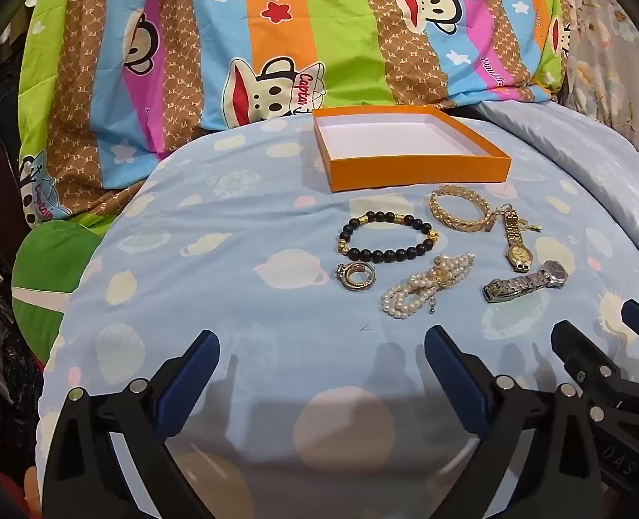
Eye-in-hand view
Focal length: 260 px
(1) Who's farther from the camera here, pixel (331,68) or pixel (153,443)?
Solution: pixel (331,68)
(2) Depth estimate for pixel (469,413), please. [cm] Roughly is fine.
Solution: 6 cm
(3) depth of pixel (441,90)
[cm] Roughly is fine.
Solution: 42 cm
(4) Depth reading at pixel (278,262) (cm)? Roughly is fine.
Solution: 18 cm
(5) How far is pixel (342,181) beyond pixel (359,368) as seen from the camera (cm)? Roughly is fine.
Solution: 10 cm
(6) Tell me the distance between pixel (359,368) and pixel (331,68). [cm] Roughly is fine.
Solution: 53 cm
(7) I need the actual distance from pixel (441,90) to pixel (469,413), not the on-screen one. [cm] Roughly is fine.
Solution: 58 cm
